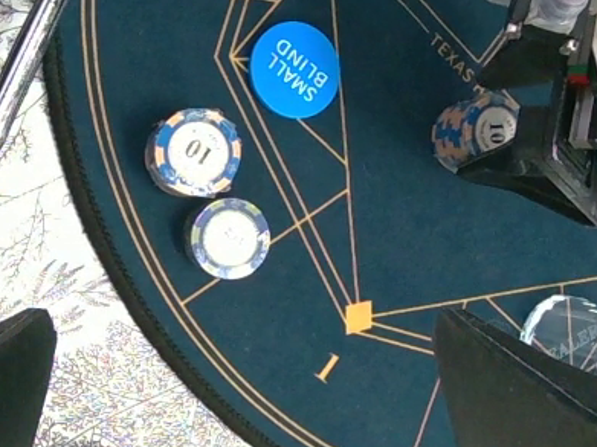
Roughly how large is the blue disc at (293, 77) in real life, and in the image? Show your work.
Actual span ≈ 5.0 cm
Opposite edges: (293, 22), (293, 118)
Apparent span = 118 - 22 = 96 px
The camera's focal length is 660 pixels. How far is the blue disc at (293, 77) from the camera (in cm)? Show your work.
Distance from the camera = focal length × actual span / apparent span = 660 × 5.0 / 96 = 34.4 cm
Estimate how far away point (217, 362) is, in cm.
34.1
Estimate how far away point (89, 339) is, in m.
0.325
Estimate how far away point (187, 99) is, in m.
0.331
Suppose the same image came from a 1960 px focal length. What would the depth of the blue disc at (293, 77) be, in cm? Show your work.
Distance from the camera = focal length × actual span / apparent span = 1960 × 5.0 / 96 = 102.1 cm
